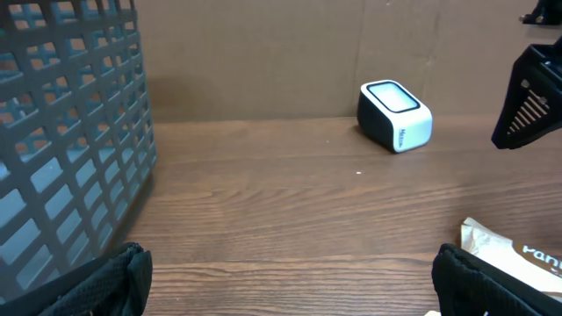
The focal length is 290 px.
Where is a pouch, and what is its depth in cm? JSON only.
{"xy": [515, 250], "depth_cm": 26.1}
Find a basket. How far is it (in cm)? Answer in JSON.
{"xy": [79, 132], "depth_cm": 21.7}
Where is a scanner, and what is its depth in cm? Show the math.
Pixel: (396, 114)
Edge pixels: (360, 91), (425, 143)
Span in pixels = √((425 - 360)² + (143 - 91)²) = 83 px
True span ≈ 14.4 cm
Distance = focal length · true span / span in pixels = 290 · 14.4 / 83 = 50.3 cm
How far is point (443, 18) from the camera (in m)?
0.526
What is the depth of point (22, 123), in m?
0.164
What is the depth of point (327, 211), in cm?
36.1
